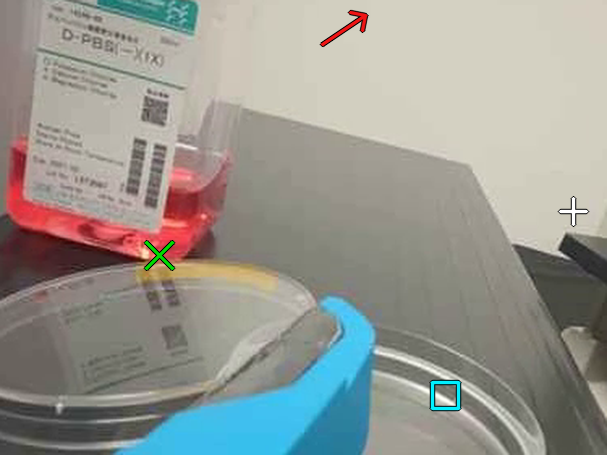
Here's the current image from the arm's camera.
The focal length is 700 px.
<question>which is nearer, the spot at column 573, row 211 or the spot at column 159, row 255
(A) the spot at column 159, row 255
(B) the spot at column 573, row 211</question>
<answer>(A)</answer>
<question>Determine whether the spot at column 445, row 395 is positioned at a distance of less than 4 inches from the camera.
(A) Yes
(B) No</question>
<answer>(B)</answer>
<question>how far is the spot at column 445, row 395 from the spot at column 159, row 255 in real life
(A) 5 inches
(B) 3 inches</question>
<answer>(A)</answer>
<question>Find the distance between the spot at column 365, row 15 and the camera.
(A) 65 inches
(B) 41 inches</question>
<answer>(B)</answer>
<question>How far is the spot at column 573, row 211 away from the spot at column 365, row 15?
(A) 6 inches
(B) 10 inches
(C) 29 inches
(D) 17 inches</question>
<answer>(D)</answer>
